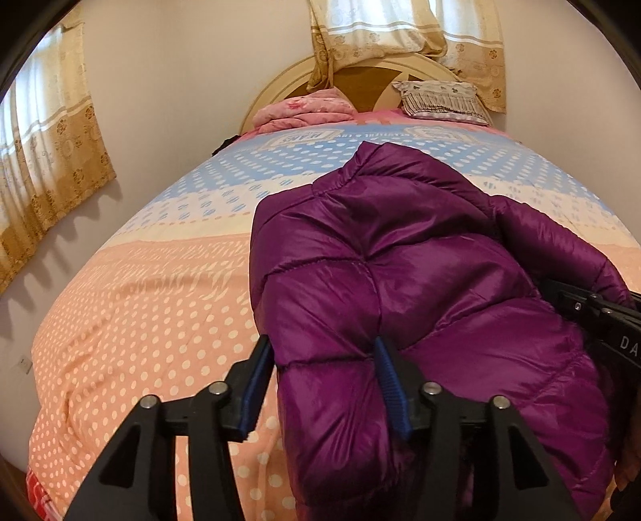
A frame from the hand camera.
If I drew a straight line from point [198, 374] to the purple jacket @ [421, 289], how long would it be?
20.1 centimeters
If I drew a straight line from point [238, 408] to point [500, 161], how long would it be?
83.5 centimeters
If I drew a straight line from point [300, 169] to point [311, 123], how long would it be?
78.6 centimeters
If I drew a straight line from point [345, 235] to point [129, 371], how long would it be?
27.0 centimeters
